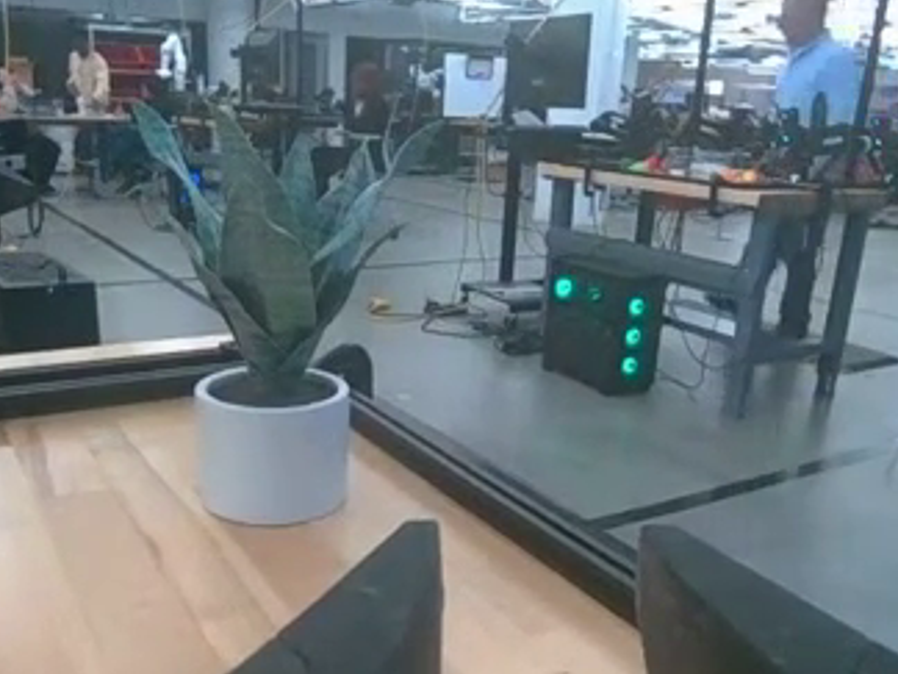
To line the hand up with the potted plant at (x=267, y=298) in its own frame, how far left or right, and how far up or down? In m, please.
0.116 m left and 0.045 m down

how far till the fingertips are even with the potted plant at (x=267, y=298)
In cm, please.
39.8 cm

